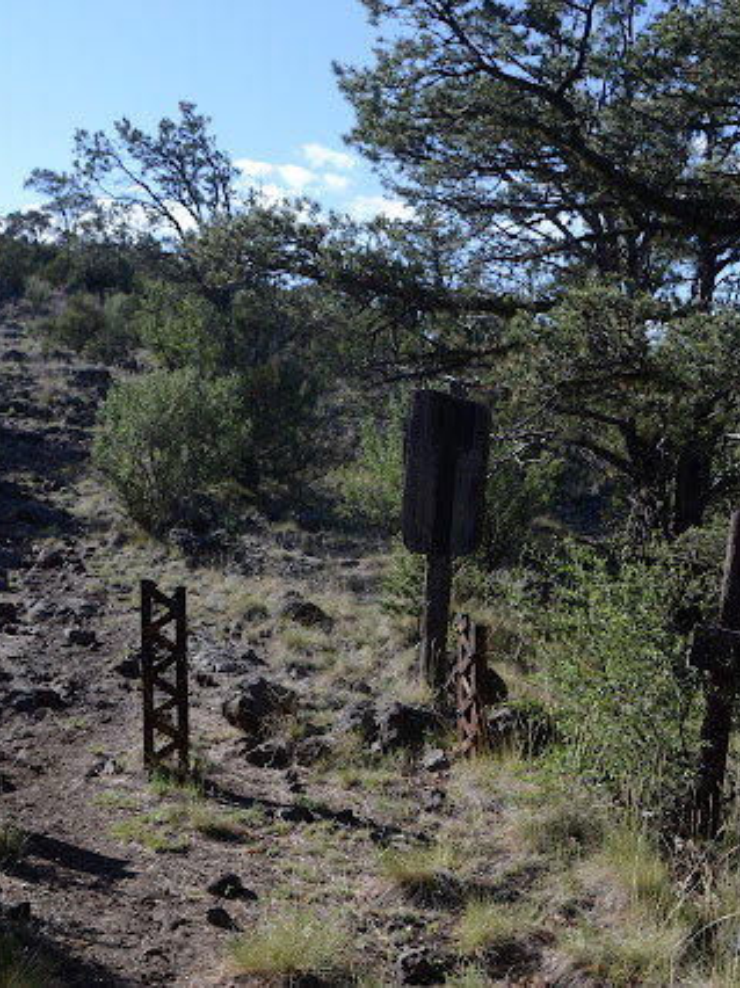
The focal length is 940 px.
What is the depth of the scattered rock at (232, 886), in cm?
574.2
